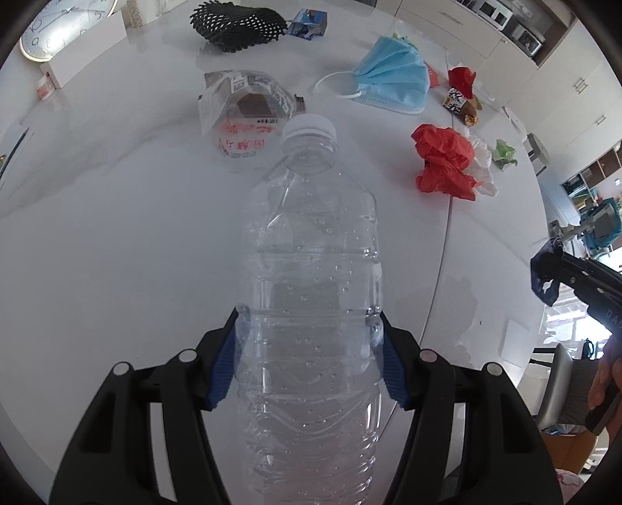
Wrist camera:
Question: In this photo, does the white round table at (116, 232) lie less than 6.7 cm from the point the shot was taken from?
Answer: no

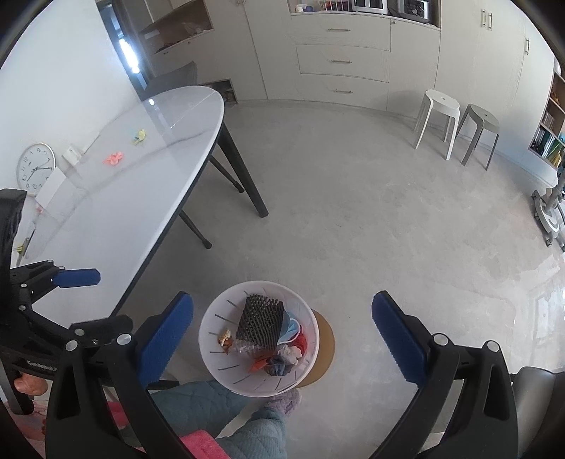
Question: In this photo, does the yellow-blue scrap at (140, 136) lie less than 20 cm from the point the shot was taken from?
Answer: no

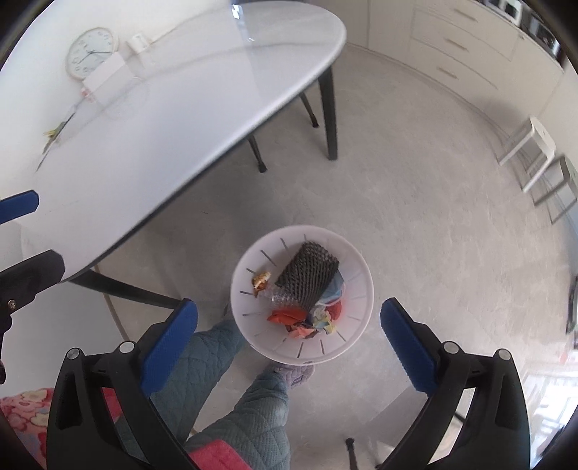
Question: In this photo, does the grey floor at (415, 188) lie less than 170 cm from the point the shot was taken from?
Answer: yes

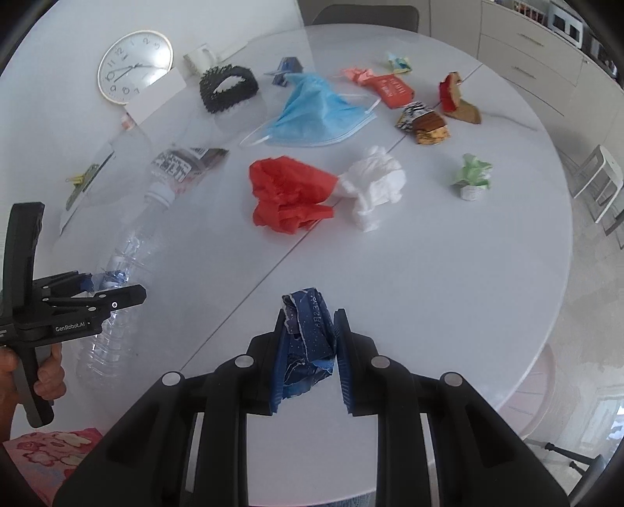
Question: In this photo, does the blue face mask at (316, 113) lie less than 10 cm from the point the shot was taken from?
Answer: no

